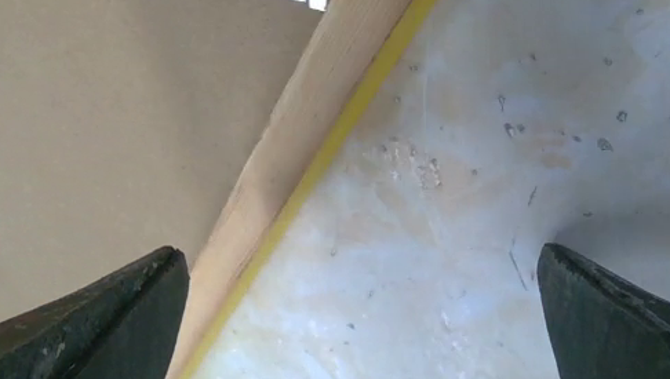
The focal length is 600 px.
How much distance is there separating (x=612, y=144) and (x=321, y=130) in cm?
7.6

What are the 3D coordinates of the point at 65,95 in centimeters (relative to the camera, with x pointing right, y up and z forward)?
(-9.5, 3.4, 21.8)

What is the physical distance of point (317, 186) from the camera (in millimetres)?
178

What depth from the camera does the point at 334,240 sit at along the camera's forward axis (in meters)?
0.185

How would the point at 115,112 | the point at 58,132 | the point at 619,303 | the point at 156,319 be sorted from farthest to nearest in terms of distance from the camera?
the point at 58,132 → the point at 115,112 → the point at 156,319 → the point at 619,303

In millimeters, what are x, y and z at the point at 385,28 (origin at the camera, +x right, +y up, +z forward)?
(12, 39, 142)

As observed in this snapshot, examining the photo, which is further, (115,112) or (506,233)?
(115,112)

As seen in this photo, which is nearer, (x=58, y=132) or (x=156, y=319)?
(x=156, y=319)

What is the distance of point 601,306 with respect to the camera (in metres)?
0.108

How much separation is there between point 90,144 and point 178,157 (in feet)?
0.142

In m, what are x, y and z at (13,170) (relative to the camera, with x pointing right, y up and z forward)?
(-0.136, 0.008, 0.263)

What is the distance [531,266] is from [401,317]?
0.049 meters

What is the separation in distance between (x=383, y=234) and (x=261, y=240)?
4.8cm

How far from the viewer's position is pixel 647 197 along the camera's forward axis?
0.421ft

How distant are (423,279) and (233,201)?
0.224ft

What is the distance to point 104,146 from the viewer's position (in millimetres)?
222

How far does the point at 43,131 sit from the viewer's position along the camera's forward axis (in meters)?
0.237

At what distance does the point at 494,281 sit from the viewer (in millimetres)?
161

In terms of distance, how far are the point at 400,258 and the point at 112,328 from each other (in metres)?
0.088

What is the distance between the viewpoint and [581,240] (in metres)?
0.142

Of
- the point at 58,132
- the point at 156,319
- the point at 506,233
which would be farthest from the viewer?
the point at 58,132

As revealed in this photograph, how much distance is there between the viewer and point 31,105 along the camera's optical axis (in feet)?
0.763

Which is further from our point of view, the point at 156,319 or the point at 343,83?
the point at 343,83
